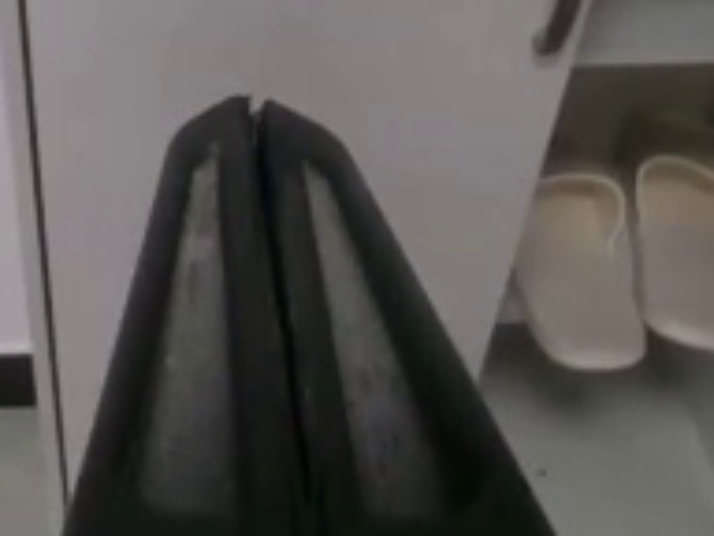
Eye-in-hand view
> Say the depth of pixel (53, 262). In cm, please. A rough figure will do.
About 58cm from the camera.
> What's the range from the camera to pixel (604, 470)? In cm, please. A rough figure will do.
Maybe 97cm.
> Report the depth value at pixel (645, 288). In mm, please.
I'd say 800mm.
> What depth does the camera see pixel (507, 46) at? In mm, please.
Pixel (507, 46) sits about 539mm away.
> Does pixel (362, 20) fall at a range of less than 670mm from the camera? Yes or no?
Yes.
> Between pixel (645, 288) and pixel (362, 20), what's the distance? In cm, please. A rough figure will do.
It comes to 35cm.
